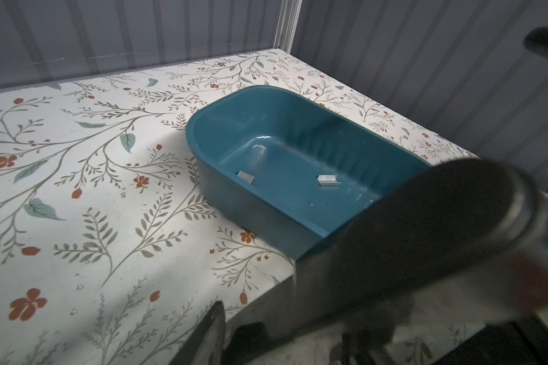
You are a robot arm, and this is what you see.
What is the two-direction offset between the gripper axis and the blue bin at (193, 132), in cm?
Left: 7 centimeters and up: 5 centimeters.
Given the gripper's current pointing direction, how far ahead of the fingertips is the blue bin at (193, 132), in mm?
112 millimeters.
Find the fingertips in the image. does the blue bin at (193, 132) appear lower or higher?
Higher.
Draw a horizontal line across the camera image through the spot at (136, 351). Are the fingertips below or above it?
Above.
